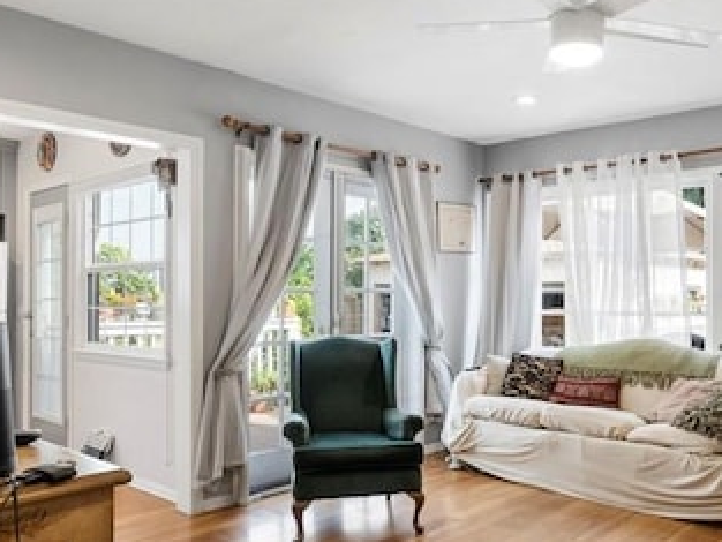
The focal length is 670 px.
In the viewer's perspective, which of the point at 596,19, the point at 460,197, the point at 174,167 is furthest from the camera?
the point at 460,197

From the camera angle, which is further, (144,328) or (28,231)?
(28,231)

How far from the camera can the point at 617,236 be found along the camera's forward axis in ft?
15.6

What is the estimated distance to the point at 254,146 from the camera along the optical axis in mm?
4256

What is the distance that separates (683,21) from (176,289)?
308cm

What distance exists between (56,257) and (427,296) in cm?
286

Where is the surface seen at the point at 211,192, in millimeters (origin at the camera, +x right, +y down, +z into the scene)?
(-844, -451, 4070)

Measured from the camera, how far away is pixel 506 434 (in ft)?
14.4

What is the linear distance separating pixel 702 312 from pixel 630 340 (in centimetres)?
57

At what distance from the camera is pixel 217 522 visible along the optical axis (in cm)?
377

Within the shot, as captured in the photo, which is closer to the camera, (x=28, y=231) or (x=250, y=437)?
(x=250, y=437)

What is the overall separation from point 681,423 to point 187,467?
9.36ft

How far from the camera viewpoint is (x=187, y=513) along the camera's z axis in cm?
391

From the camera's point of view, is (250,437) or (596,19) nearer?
(596,19)

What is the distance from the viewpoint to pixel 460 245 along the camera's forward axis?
18.1 ft

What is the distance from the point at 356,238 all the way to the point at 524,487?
2130mm

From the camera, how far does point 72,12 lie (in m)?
3.37

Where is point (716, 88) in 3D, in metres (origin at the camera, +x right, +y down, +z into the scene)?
(2.27, -1.16, 4.04)

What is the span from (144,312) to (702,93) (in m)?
3.99

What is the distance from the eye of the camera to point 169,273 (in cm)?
417

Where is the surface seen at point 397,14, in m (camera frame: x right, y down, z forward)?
(0.19, -1.20, 3.19)

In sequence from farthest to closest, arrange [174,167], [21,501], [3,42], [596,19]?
[174,167] > [3,42] > [596,19] > [21,501]

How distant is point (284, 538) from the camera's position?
11.4ft
